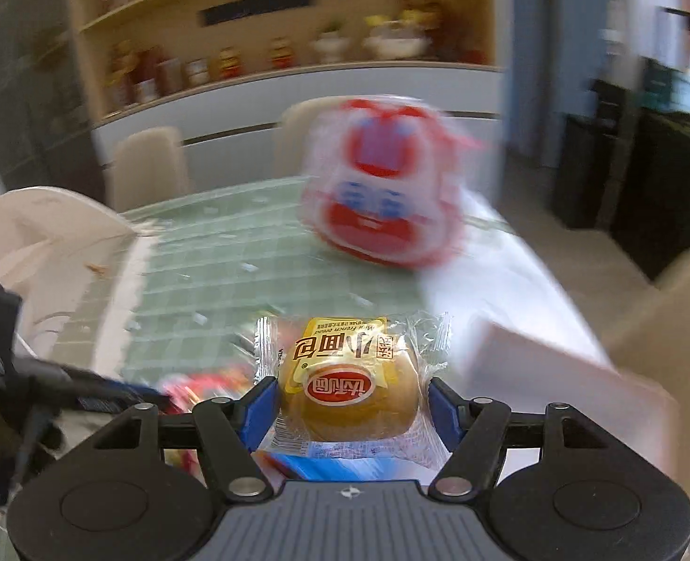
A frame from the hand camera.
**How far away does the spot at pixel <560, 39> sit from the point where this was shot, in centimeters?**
I'd say 190.8 cm.

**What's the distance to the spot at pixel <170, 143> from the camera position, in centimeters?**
Depth: 93.8 cm.

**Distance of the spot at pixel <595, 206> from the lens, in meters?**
Looks like 1.830 m.

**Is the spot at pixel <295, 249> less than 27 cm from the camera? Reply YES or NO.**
NO

